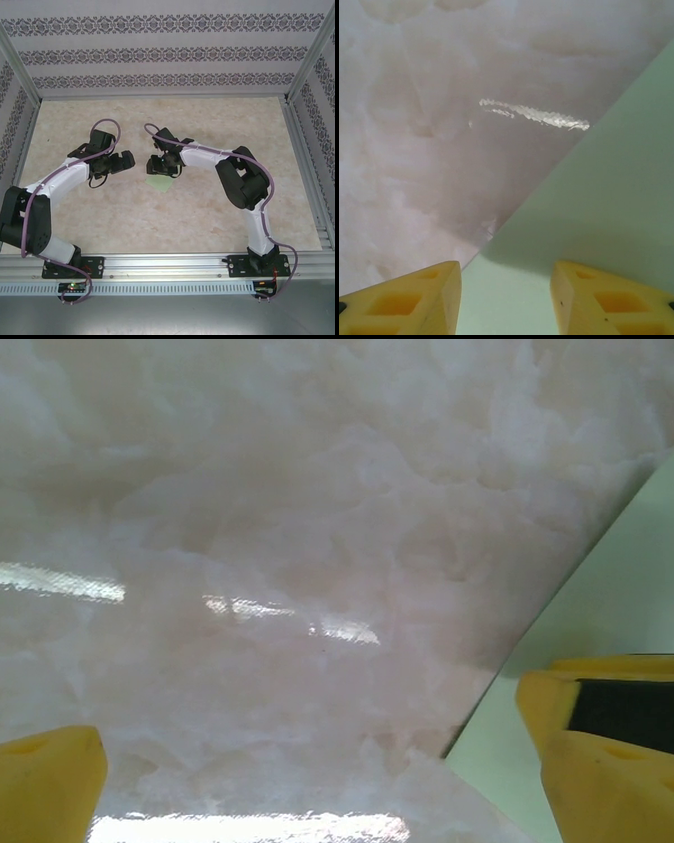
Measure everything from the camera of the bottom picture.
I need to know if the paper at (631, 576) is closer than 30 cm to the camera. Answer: yes
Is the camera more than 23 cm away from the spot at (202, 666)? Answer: no
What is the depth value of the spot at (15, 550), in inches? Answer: 5.3 in
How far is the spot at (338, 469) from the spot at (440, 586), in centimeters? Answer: 6.6 cm
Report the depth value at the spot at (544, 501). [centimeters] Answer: 21.1 cm
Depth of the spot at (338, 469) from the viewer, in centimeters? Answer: 17.3 cm
